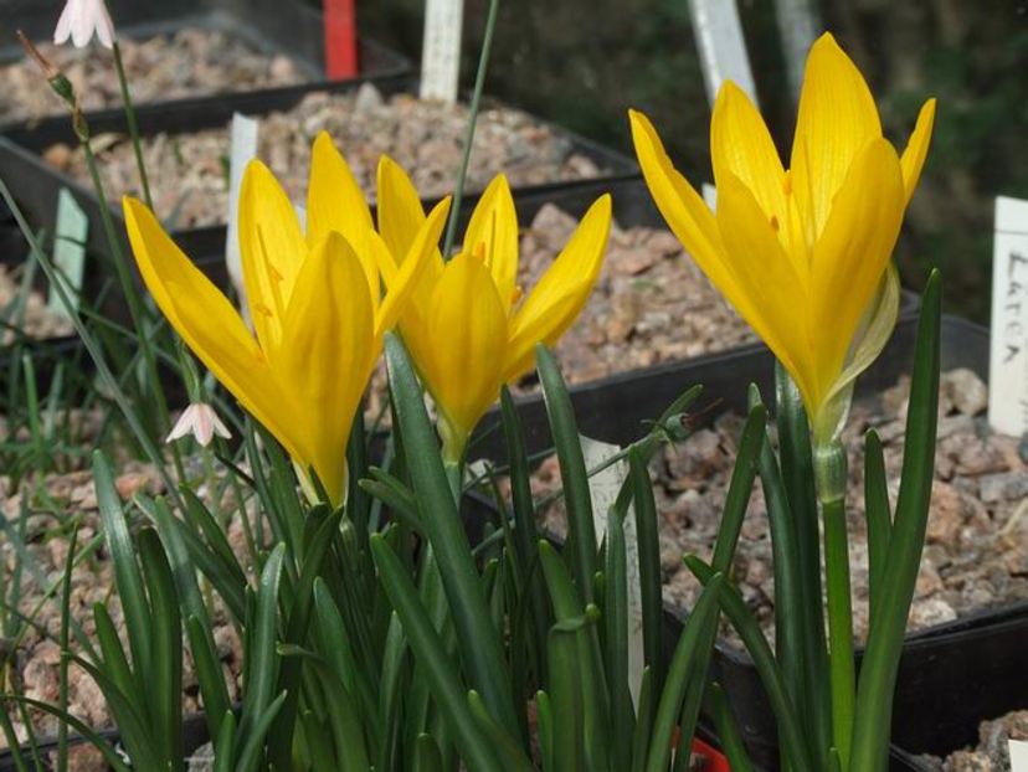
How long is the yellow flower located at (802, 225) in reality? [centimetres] 5.4
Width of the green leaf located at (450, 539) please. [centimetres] 0.5
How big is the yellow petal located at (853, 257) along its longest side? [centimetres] 3.8
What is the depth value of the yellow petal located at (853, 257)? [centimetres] 39.3
